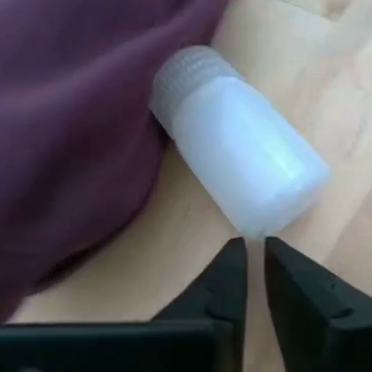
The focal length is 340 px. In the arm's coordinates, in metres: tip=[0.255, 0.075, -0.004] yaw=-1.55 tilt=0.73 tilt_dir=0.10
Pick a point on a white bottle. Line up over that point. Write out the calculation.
White bottle: pixel (237, 155)
Where the gripper would land: (254, 252)
Gap right in the image ≈ -0.004 m
Gap up in the image ≈ 0.026 m
Image right, in the arm's axes = (cos(yaw), sin(yaw)) = (cos(-1.55), sin(-1.55)) = (0.021, -1.000)
Image up, in the arm's axes = (-sin(yaw), cos(yaw)) = (1.000, 0.021)
Move = gap right × image right + gap up × image up = -0.004 × (0.021, -1.000) + 0.026 × (1.000, 0.021) = (0.026, 0.005) m
Goal = tip + move = (0.255, 0.075) + (0.026, 0.005) = (0.281, 0.080) m
Distance to move = √(0.026² + 0.005²) = 0.026 m
Lined up before moving (within 0.02 m)? 0.026 ≥ 0.02, so no
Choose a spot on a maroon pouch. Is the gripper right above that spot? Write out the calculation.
Maroon pouch: pixel (15, 135)
Where the gripper would land: (254, 252)
Gap right in the image ≈ -0.052 m
Gap up in the image ≈ 0.015 m
Image right, in the arm's axes = (cos(yaw), sin(yaw)) = (cos(-1.55), sin(-1.55)) = (0.021, -1.000)
Image up, in the arm's axes = (-sin(yaw), cos(yaw)) = (1.000, 0.021)
Move = gap right × image right + gap up × image up = -0.052 × (0.021, -1.000) + 0.015 × (1.000, 0.021) = (0.014, 0.052) m
Goal = tip + move = (0.255, 0.075) + (0.014, 0.052) = (0.269, 0.127) m
Distance to move = √(0.014² + 0.052²) = 0.054 m
Lined up (within 0.02 m)? 0.054 ≥ 0.02, so no
